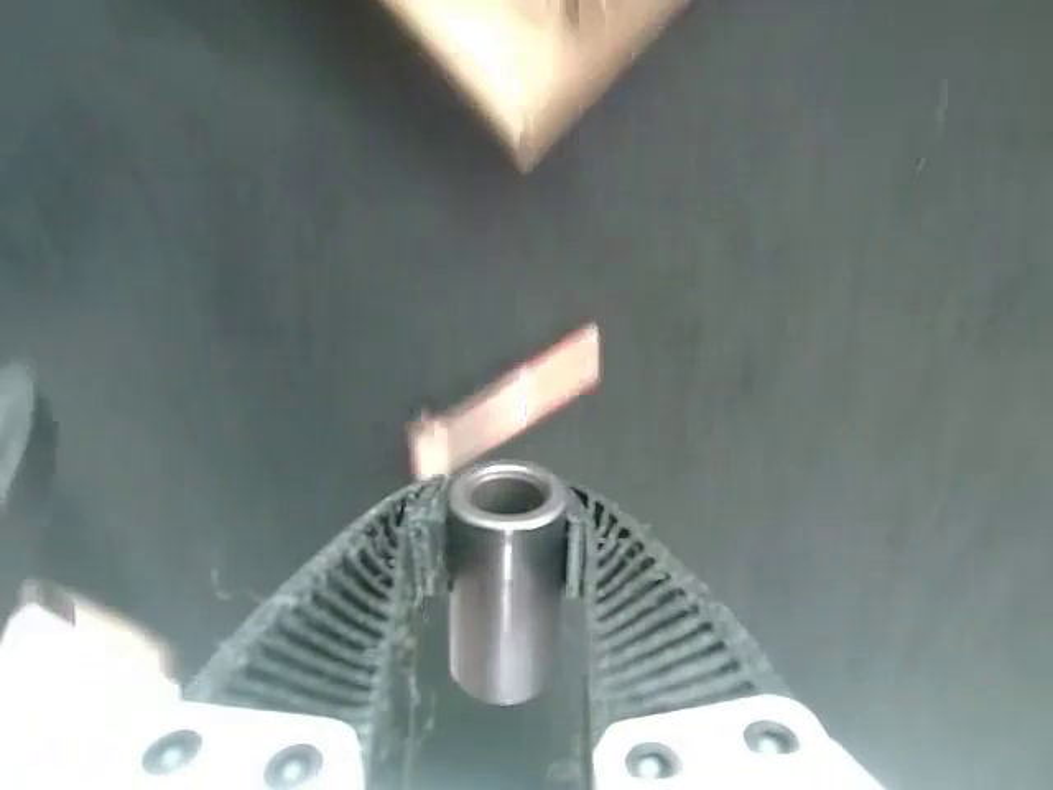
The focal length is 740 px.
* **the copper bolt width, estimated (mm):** 21
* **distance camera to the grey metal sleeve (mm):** 113
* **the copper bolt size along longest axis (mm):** 82
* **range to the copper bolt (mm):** 277
